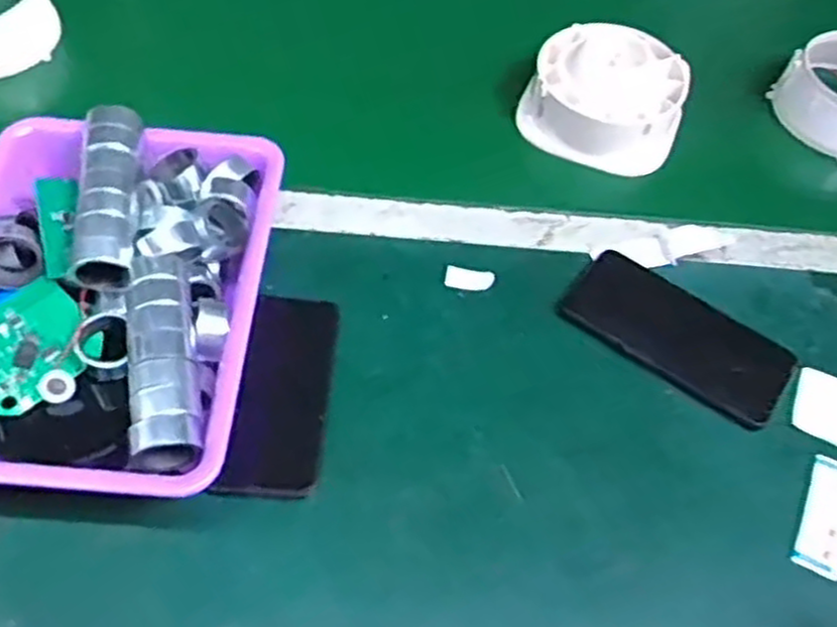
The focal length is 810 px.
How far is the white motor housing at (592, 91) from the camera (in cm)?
74.2
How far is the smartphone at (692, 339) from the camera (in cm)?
60.6
